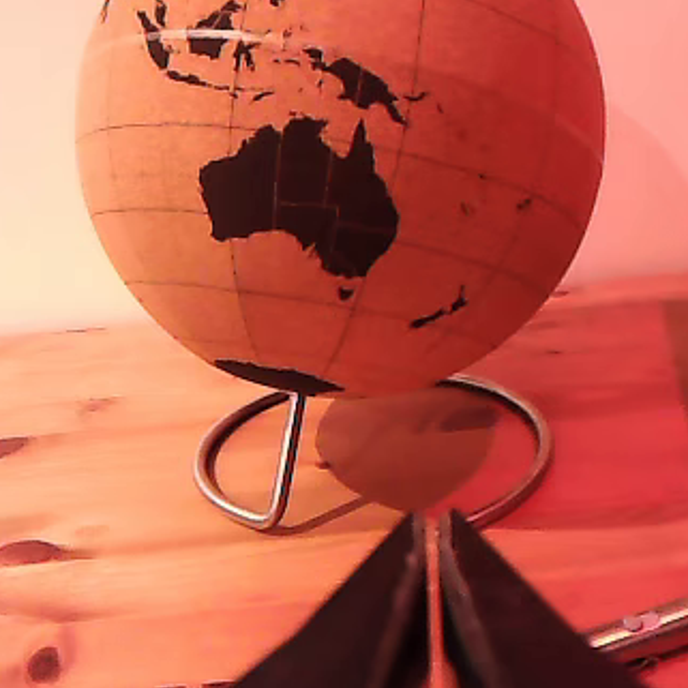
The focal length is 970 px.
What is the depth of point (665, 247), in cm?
79.1
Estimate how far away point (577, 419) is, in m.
0.572
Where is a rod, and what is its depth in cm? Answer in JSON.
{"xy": [671, 622], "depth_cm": 37.7}
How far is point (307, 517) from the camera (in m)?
0.500
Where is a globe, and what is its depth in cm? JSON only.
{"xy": [341, 129], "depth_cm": 36.8}
